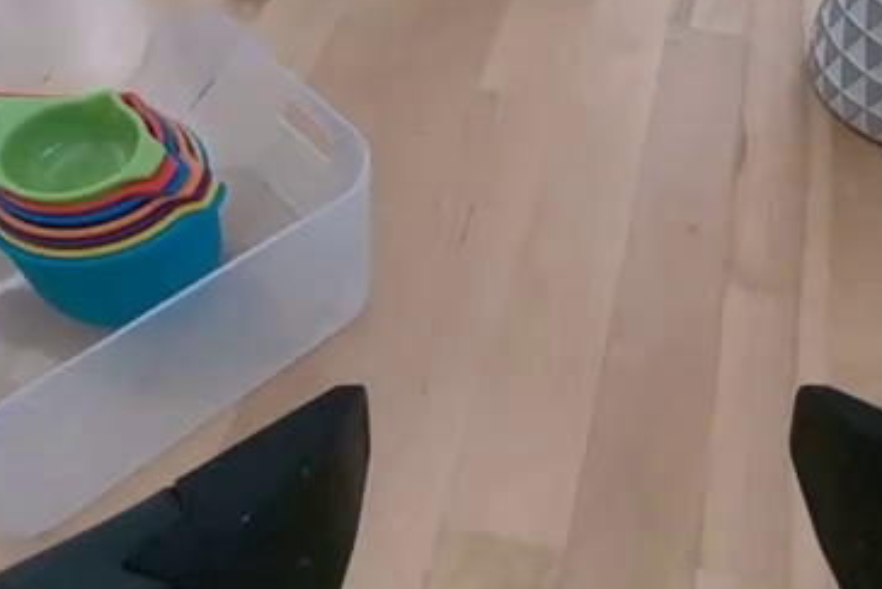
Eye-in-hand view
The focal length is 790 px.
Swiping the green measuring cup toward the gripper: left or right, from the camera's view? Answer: right
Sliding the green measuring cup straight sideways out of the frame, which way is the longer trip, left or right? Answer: right
